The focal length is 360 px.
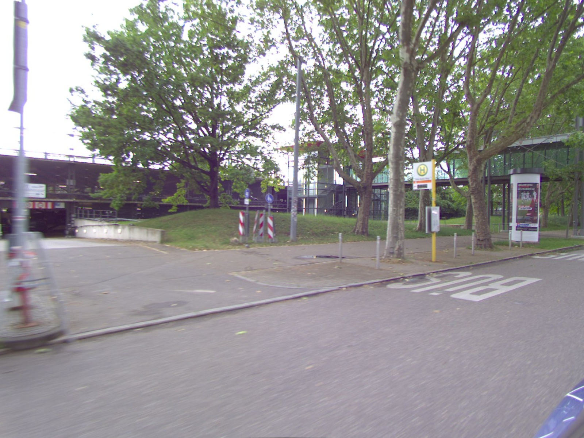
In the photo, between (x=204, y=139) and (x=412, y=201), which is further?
(x=412, y=201)

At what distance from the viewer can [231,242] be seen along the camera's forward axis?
609 inches

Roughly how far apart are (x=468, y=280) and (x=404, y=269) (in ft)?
5.97

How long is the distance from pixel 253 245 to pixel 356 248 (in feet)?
14.3

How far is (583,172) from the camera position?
26358mm

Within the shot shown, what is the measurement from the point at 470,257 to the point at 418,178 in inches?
139

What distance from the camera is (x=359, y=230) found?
21.8 meters

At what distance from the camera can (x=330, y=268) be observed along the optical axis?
33.1 ft

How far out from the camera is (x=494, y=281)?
867 centimetres

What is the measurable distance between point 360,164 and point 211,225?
11493 millimetres

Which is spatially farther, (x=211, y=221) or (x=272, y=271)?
(x=211, y=221)

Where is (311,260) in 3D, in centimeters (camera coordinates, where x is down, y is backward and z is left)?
(127, -1153, -62)

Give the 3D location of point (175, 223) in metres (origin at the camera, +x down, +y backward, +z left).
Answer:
(0.25, -18.94, 6.11)

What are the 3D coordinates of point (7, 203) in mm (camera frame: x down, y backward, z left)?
(-1088, -26697, 21161)

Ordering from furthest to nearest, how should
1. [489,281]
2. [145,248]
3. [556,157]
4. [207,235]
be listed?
[556,157] > [207,235] > [145,248] > [489,281]

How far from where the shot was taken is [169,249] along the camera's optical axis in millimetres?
12765

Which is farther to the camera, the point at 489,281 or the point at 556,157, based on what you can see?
the point at 556,157

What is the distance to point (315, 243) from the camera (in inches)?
670

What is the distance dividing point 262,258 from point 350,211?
3676 centimetres

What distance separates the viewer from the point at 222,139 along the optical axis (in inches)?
804

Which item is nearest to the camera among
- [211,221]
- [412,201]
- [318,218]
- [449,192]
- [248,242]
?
[248,242]

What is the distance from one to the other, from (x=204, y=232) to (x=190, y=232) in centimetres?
63

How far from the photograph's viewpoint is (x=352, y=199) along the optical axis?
173 ft
